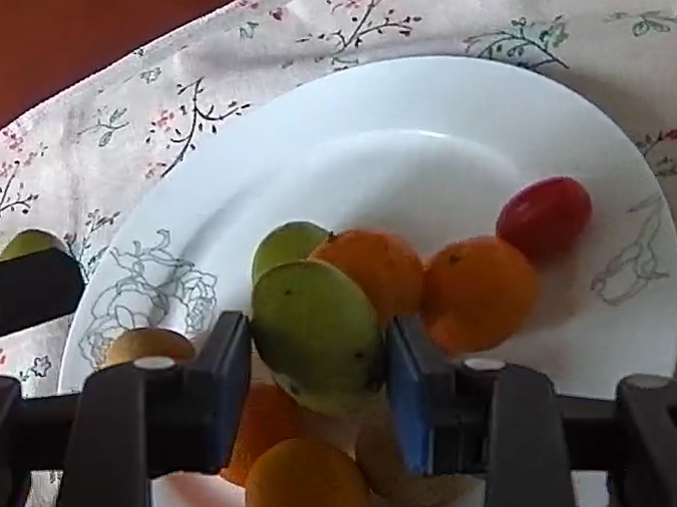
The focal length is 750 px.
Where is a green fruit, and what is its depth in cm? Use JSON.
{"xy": [314, 325], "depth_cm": 13.5}
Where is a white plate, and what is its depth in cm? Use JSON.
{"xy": [414, 148], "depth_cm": 25.7}
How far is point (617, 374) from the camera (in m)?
0.170
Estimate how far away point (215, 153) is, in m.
0.291
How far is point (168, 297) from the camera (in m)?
0.262
